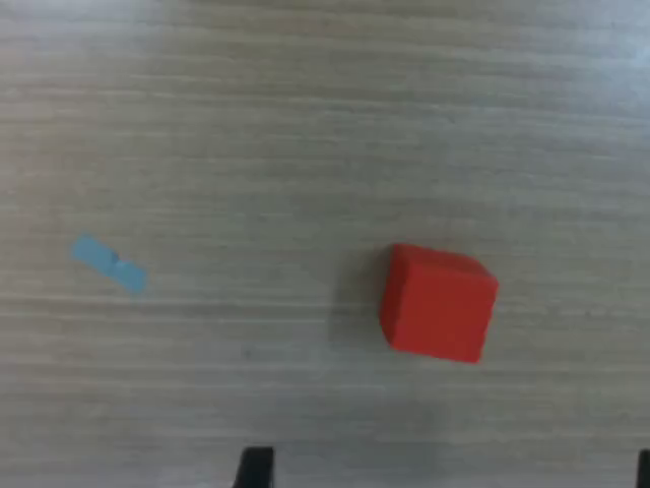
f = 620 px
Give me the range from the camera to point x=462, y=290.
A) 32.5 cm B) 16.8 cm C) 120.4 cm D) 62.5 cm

B

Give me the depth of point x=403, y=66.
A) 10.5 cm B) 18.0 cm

B

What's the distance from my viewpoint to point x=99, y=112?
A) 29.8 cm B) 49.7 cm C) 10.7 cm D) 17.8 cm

D

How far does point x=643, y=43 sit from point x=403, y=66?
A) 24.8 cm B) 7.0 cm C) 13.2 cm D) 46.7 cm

B

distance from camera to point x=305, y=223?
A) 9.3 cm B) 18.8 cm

B

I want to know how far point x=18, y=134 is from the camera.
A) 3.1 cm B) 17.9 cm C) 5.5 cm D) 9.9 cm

B

